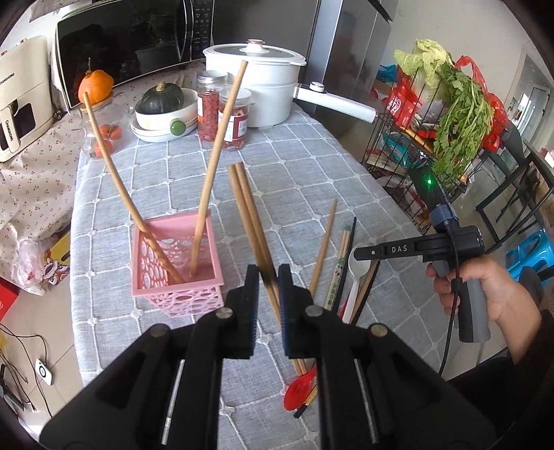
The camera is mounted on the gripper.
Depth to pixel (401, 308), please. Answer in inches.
Roughly 9.7 inches
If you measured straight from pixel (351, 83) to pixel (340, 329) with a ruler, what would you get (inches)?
Roughly 39.7 inches
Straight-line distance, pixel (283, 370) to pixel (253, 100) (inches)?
Roughly 18.4 inches
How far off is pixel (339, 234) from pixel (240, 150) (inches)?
Roughly 10.0 inches
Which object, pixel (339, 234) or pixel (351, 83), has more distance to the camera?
Pixel (351, 83)
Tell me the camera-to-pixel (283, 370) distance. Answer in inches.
Roughly 7.6 inches
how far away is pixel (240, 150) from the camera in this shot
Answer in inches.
Roughly 16.6 inches
